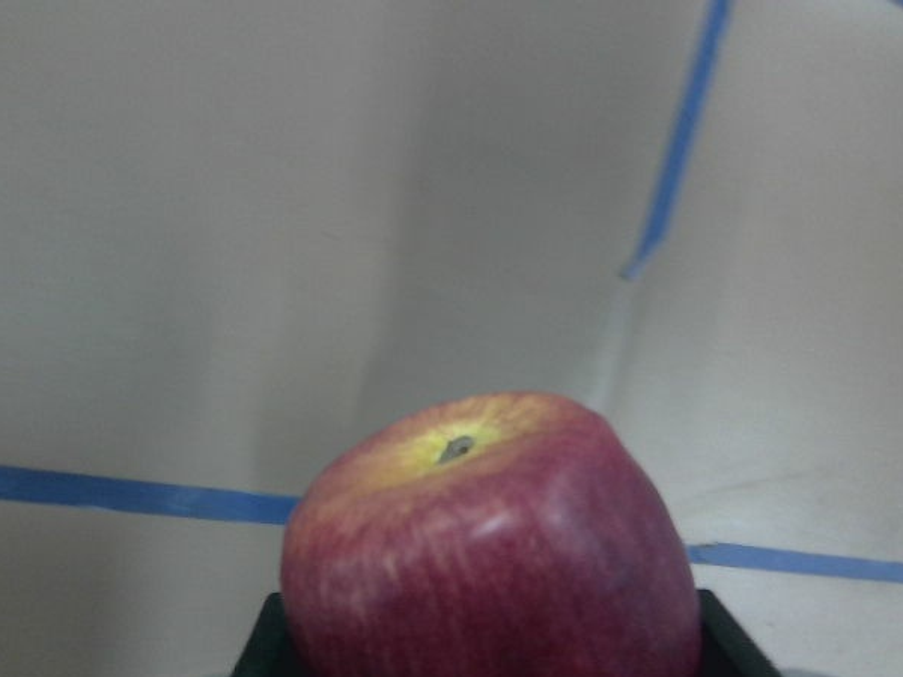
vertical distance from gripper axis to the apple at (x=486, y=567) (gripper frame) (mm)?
29 up
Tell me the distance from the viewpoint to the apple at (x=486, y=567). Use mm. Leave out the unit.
114
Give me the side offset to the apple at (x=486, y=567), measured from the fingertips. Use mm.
3 to the left
